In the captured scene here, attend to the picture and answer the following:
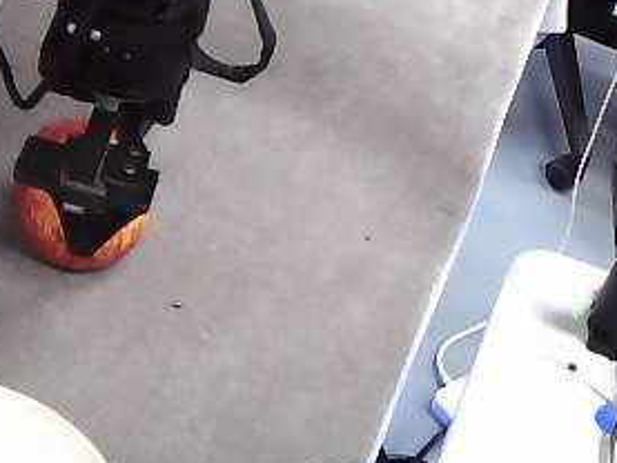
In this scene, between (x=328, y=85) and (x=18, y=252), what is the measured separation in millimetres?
242

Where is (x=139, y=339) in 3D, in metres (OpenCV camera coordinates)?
(-0.090, 0.057, 0.536)

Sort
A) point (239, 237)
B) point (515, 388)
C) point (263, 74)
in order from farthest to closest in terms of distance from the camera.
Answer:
point (263, 74), point (239, 237), point (515, 388)

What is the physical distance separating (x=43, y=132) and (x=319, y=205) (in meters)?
0.169

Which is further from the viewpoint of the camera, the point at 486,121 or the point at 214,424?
the point at 486,121

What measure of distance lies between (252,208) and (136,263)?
81 mm

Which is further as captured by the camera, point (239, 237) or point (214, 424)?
point (239, 237)

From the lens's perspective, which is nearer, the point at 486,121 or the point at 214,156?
the point at 214,156

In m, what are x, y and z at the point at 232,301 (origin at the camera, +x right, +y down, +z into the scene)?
(-0.042, 0.039, 0.560)

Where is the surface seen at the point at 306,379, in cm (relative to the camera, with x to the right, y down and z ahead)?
(-0.1, 7.9, 53.3)

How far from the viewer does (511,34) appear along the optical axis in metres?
0.759

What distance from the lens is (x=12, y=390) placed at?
505 millimetres

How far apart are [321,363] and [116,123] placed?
168mm

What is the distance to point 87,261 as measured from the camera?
1.787 feet

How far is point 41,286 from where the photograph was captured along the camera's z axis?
54.9 centimetres

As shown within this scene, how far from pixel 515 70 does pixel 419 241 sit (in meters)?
0.193

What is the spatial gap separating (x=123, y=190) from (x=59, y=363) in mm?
98

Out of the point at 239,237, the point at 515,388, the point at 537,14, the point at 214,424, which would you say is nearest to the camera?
the point at 214,424

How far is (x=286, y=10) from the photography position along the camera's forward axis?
738 mm

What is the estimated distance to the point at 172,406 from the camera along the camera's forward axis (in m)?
0.512

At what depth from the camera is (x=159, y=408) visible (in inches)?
20.08

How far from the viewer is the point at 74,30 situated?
431mm

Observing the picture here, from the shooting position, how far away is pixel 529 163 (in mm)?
1890
